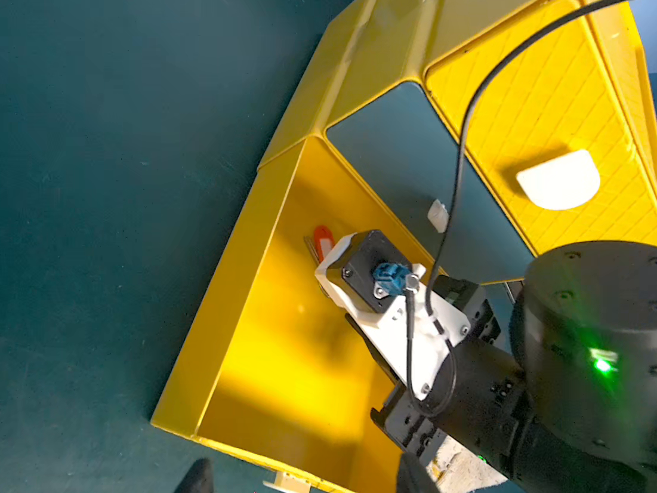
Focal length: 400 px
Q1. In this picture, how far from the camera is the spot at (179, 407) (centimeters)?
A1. approximately 21.3 cm

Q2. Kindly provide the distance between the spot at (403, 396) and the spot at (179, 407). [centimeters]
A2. approximately 12.3 cm

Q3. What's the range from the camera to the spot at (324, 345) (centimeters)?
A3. approximately 32.5 cm

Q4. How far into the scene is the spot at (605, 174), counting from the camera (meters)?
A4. approximately 0.222 m

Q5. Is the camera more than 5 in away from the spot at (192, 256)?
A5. yes

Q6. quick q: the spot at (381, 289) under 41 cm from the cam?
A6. yes

